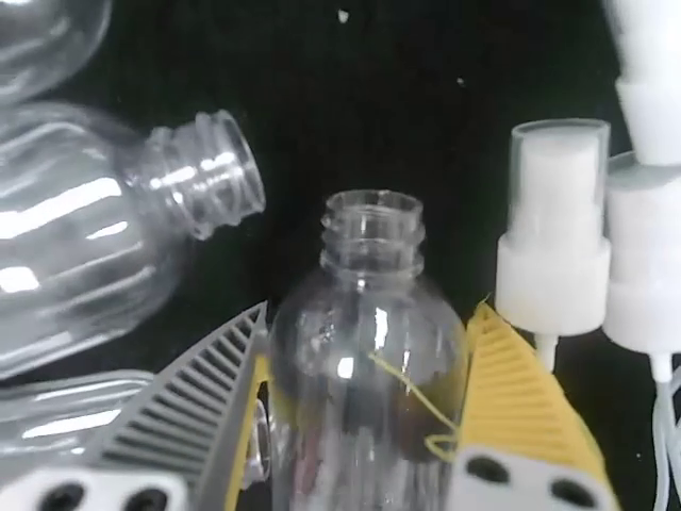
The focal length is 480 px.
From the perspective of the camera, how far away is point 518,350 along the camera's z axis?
0.106 m

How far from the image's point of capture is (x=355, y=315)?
0.333 ft

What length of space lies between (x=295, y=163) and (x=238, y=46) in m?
0.027

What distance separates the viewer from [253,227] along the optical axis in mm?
118

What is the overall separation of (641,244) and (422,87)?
0.056 m

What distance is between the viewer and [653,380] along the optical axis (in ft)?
0.458

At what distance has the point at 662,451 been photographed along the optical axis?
5.91 inches

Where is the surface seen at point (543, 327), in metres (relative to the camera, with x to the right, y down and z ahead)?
(0.048, 0.018, 0.108)

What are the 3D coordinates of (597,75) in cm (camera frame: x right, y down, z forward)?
(5.9, -3.8, 10.6)

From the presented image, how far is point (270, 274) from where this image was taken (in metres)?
0.124

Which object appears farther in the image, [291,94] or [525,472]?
[291,94]

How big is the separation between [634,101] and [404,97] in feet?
0.147

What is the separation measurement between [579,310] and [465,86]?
0.180 feet

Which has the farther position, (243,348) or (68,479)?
(243,348)

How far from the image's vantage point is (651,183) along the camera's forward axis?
9.6cm

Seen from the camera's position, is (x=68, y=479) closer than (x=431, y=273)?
Yes

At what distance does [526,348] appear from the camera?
0.348ft

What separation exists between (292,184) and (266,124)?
0.015 metres

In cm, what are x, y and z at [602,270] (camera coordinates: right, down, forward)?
(5.9, 0.5, 10.4)

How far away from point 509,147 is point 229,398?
83 millimetres

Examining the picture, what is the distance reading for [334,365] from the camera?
0.100m
